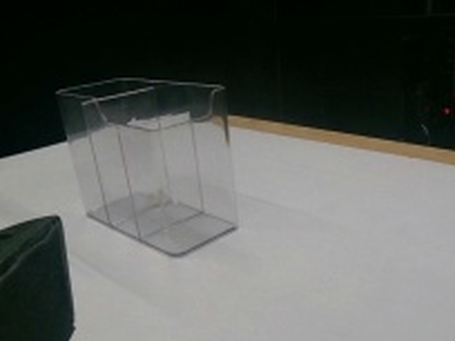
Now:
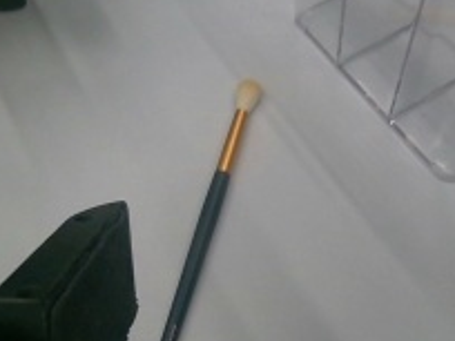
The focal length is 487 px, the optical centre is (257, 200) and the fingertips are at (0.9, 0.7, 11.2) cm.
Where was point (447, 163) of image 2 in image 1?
[174, 249]
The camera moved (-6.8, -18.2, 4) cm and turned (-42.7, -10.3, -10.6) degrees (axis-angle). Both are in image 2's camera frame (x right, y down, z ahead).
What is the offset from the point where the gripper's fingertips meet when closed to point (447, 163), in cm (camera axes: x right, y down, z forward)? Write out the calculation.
Match in image 1: (174, 249)
Lens distortion: small
With the camera's turn undone = (174, 249) rotated by (42.7, 10.3, 10.6) degrees = (288, -175)
Disparity in y = -175 - 163 = -338 px
Pixels from centre = -175 - 200 = -375 px
Depth = (focal length * move down - pixels from centre * move ahead) / disparity = (487 * (-18.2) - (-375) * 4) / (-338) = (-8863.4 - (-1500)) / (-338) = -7363.4 / (-338) = 21.8 cm
Right of the camera = (x - centre x) * depth / focal length = (447 - 257) * 21.8 / 487 = 8.5 cm
Down from the camera = (y - centre y) * depth / focal length = (163 - 200) * 21.8 / 487 = -1.7 cm
From the fingertips = (right, down, depth) - fingertips = (8.5, -1.7, 21.8) - (0.9, 0.7, 11.2) = (7.6, -2.4, 10.6) cm
Between the fingers? no
